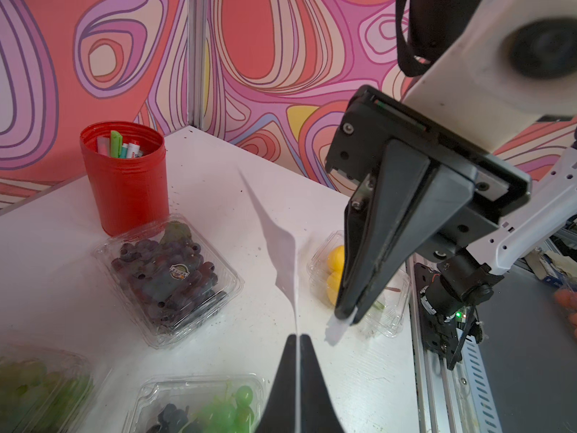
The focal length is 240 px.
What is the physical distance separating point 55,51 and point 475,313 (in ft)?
3.049

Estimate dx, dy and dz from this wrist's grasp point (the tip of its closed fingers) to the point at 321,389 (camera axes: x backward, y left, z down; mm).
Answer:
(28, -6, -4)

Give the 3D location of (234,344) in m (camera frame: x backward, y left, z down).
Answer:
(-0.356, 0.078, 0.172)

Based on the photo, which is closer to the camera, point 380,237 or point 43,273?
point 380,237

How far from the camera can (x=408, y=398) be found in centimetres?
36.3

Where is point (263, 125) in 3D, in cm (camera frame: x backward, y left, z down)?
(-75.4, 7.6, -26.7)

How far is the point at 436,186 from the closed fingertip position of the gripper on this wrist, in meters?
0.094

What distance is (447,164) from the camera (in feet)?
0.386

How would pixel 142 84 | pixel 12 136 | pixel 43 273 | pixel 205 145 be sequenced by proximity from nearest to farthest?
pixel 43 273 → pixel 12 136 → pixel 142 84 → pixel 205 145

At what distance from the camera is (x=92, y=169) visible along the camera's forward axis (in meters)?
0.353

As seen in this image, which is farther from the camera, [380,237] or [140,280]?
[140,280]

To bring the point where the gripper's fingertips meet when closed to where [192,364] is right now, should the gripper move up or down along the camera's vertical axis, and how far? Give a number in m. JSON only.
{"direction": "down", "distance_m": 0.133}

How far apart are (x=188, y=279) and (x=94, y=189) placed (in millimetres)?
205

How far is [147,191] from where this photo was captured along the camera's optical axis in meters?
0.389

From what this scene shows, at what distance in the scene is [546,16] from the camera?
6.7 cm

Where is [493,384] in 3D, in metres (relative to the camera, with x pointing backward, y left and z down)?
(-0.411, -0.356, 0.273)

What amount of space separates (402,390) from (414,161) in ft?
1.276

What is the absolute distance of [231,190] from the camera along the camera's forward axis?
0.598 metres

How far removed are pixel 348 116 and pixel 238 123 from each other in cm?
71.3

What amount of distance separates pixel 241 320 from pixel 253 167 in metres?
0.422

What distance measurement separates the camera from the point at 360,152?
15.0cm

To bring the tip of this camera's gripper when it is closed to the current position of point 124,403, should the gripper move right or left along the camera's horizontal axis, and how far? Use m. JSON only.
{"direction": "left", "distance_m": 0.188}

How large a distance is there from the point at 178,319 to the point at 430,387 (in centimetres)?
39.5

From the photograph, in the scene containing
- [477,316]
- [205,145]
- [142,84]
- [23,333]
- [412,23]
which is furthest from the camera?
[205,145]

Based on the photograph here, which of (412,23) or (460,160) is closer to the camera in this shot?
(460,160)

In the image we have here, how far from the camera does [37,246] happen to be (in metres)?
0.385

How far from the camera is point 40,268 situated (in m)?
0.364
